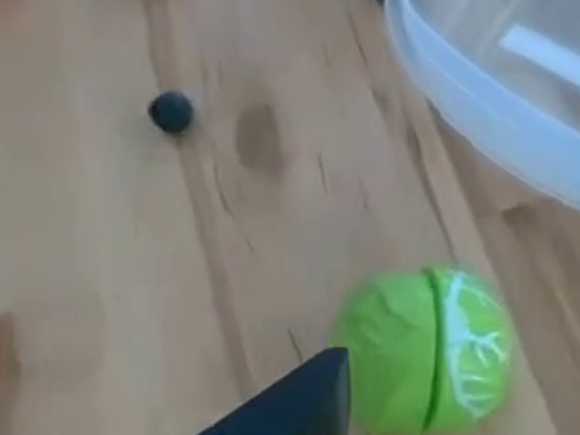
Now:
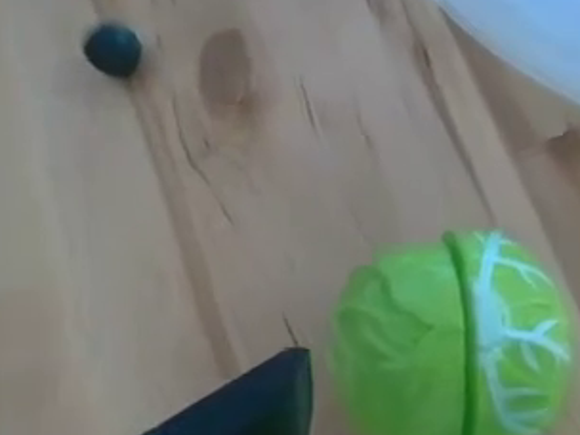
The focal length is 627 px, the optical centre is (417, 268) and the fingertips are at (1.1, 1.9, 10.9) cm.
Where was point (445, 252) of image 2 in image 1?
[425, 279]
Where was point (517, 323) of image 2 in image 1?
[474, 330]
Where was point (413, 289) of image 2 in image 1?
[402, 299]
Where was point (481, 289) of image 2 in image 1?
[450, 303]
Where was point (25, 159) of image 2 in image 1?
[86, 190]
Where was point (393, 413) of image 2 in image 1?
[379, 392]
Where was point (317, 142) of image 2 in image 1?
[326, 195]
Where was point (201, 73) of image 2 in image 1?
[237, 136]
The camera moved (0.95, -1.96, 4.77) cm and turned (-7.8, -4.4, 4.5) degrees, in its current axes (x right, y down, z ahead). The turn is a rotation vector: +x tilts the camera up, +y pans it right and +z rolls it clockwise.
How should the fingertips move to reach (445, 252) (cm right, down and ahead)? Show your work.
In image 1: (425, 279)
Lens distortion: small
Without the rotation = (425, 279) rotated by (7.8, 4.4, -4.5) degrees = (471, 191)
Parallax in y = 191 - 252 = -61 px
Pixels from centre = 191 - 268 = -77 px
Depth = (focal length * move down - pixels from centre * move ahead) / parallax = (627 * (-1.96) - (-77) * 4.77) / (-61) = (-1228.92 - (-367.29)) / (-61) = -861.63 / (-61) = 14.1 cm
Right of the camera = (x - centre x) * depth / focal length = (445 - 417) * 14.1 / 627 = 0.6 cm
Down from the camera = (y - centre y) * depth / focal length = (252 - 268) * 14.1 / 627 = -0.4 cm
Offset = (right, down, depth) - fingertips = (0.6, -0.4, 14.1) - (1.1, 1.9, 10.9) = (-0.5, -2.3, 3.2) cm
Between the fingers? no
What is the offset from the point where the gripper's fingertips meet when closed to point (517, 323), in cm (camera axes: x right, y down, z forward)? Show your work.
In image 1: (474, 330)
Lens distortion: small
Without the rotation = (474, 330) rotated by (7.8, 4.4, -4.5) degrees = (524, 238)
Parallax in y = 238 - 323 = -85 px
Pixels from centre = 238 - 268 = -30 px
Depth = (focal length * move down - pixels from centre * move ahead) / parallax = (627 * (-1.96) - (-30) * 4.77) / (-85) = (-1228.92 - (-143.1)) / (-85) = -1085.82 / (-85) = 12.8 cm
Right of the camera = (x - centre x) * depth / focal length = (517 - 417) * 12.8 / 627 = 2.0 cm
Down from the camera = (y - centre y) * depth / focal length = (323 - 268) * 12.8 / 627 = 1.1 cm
Offset = (right, down, depth) - fingertips = (2.0, 1.1, 12.8) - (1.1, 1.9, 10.9) = (0.9, -0.8, 1.9) cm
Between the fingers? no
